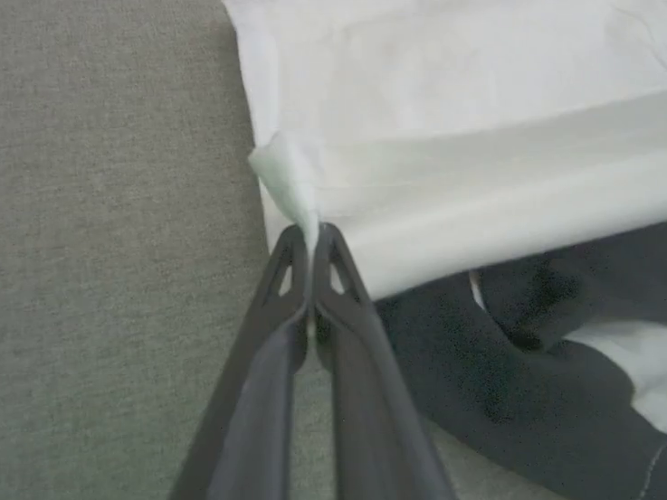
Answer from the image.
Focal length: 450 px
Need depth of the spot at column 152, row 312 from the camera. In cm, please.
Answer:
Close to 14.4 centimetres.
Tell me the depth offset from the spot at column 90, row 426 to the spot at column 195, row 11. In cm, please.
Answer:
Looks like 7.4 centimetres.
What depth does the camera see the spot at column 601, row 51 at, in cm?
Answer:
Approximately 24.2 centimetres.
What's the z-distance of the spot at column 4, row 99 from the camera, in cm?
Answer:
Its depth is about 16.1 centimetres.
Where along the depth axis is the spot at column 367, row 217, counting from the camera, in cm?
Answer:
Somewhere near 15.4 centimetres.
